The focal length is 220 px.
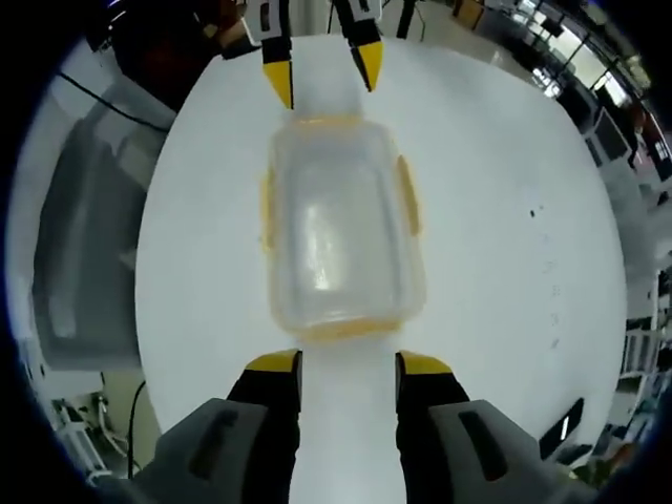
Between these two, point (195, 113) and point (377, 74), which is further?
point (195, 113)

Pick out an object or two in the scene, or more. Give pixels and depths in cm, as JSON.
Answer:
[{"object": "yellow latches", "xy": [406, 194], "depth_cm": 23.9}]

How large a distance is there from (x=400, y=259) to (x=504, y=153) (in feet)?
0.893

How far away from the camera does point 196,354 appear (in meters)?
0.190

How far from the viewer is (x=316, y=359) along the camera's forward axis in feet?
0.652

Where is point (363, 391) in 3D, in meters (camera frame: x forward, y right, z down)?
(0.193, 0.019, 0.136)

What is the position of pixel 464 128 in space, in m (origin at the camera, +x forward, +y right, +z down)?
(0.272, 0.188, -0.200)

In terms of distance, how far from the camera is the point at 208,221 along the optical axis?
0.222 m

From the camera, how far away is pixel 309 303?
21.0 centimetres

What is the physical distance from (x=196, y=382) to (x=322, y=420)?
15.0 cm

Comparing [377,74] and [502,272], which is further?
[502,272]

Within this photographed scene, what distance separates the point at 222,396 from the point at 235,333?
0.267ft

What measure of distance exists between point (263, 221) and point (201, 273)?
0.093 meters

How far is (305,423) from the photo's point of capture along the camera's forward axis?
0.182 metres

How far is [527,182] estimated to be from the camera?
0.261 metres

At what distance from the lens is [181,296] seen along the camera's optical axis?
20.3 cm

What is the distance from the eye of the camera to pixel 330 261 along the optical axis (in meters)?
0.219

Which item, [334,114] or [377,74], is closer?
[377,74]
